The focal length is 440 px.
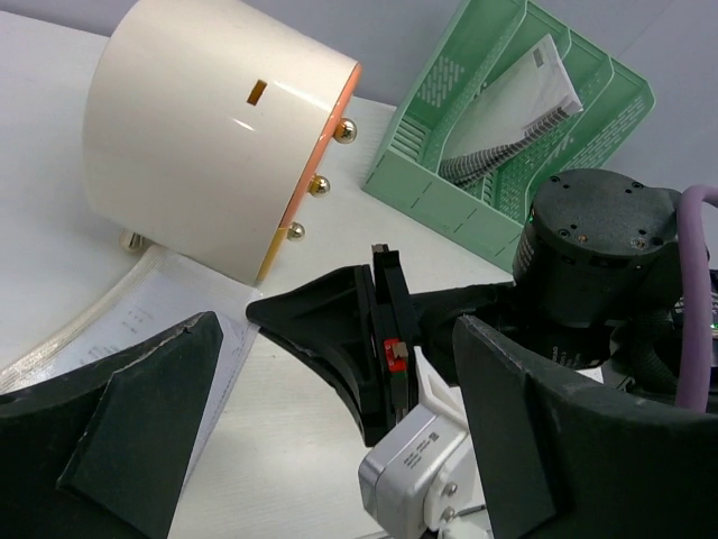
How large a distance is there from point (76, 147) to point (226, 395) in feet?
1.14

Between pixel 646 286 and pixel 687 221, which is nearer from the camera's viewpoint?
pixel 687 221

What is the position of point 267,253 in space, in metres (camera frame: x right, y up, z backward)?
(-0.070, 0.017, -0.373)

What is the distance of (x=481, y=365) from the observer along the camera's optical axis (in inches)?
4.67

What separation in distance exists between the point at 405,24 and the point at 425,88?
112 mm

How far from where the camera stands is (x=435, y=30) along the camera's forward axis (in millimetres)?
767

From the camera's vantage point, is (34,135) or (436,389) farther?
(34,135)

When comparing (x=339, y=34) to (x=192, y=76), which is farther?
(x=339, y=34)

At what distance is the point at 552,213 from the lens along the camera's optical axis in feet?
0.63

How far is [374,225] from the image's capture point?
65.8 cm

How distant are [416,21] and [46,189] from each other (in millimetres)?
620

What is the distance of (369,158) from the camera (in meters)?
0.74

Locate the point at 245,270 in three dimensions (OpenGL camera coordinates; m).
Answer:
(-0.094, 0.003, -0.395)

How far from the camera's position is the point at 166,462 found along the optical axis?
0.360ft

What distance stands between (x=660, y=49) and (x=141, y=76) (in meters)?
0.93

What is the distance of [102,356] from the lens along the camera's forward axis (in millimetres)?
409

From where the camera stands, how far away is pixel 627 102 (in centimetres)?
71.3

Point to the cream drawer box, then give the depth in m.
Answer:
(213,146), 0.323 m
